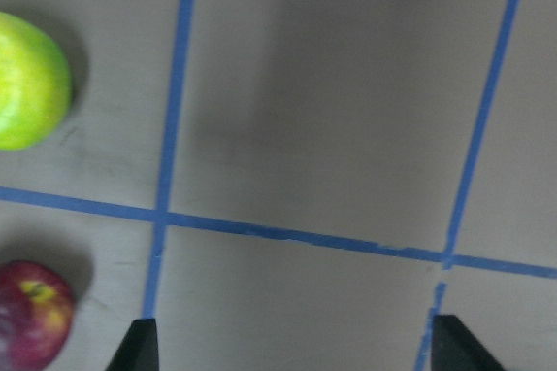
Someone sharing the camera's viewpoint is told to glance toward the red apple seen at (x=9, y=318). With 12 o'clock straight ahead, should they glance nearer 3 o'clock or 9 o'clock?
9 o'clock

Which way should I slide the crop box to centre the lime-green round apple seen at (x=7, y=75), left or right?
left

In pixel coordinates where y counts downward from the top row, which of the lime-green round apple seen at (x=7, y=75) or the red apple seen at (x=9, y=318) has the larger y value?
the red apple

